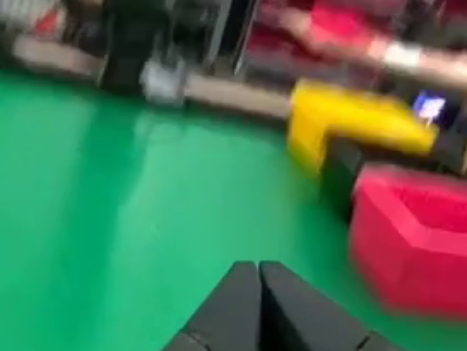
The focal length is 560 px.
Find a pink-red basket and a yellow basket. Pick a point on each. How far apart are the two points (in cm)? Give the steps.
Pink-red basket: at (461, 255), depth ~ 38.7 cm
Yellow basket: at (339, 101), depth ~ 69.3 cm
Offset in the image plane ~ 15.6 cm
Depth offset = 69.3 - 38.7 = 30.6 cm
Straight-line distance = sqrt(offset in the image plane**2 + depth offset**2) = sqrt(15.6**2 + 30.6**2) = 34.3 cm
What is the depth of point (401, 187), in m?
0.482
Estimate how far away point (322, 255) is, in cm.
46.5
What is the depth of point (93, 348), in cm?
30.1
